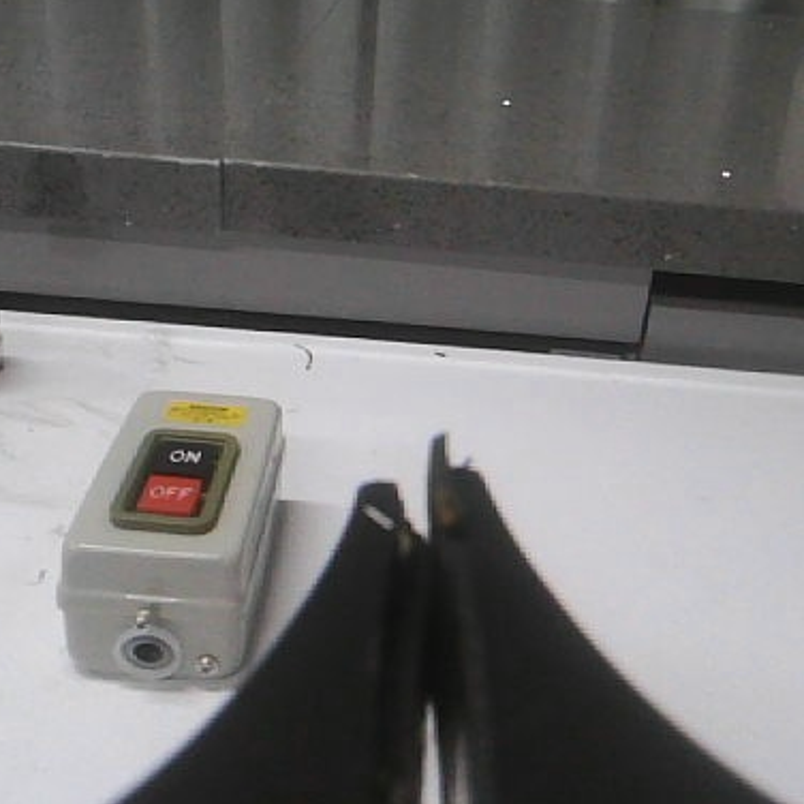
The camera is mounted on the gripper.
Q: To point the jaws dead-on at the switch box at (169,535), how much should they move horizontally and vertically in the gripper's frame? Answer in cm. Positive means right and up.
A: (-7.7, -12.0)
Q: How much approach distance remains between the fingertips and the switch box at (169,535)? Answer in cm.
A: 17.7
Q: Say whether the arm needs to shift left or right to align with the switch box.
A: left
